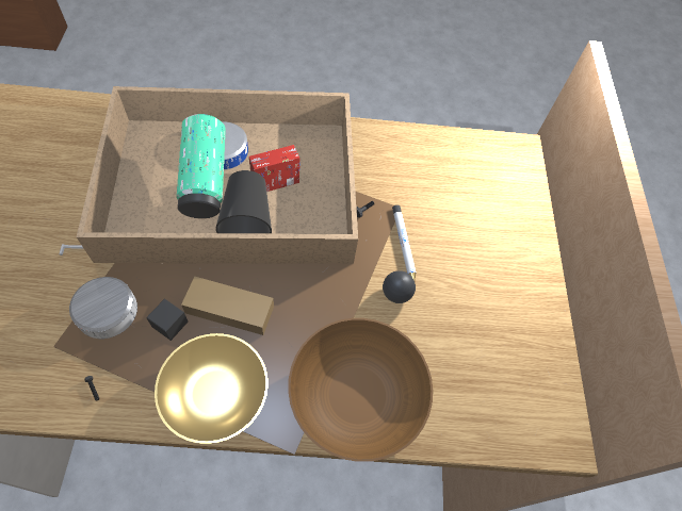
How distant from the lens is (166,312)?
74.8 cm

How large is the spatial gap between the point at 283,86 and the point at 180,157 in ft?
5.098

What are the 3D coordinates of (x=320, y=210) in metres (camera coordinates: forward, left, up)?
(0.894, 0.035, 0.076)

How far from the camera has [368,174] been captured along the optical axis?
94.7 centimetres

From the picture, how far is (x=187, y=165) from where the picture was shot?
79.2 centimetres

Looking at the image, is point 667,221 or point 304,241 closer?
point 304,241

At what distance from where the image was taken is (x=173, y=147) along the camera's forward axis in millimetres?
938

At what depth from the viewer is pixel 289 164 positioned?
0.866 meters

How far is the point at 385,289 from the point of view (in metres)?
0.799

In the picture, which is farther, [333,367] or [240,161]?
[240,161]

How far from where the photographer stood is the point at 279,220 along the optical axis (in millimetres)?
878

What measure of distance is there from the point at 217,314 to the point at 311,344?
14.2 cm

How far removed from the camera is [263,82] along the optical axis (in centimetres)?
226.1

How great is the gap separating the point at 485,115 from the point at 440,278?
1606 millimetres

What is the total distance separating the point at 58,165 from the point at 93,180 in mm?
155

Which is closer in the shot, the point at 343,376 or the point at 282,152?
the point at 343,376

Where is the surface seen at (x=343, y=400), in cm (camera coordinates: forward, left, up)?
(73.7, -0.4, -20.0)
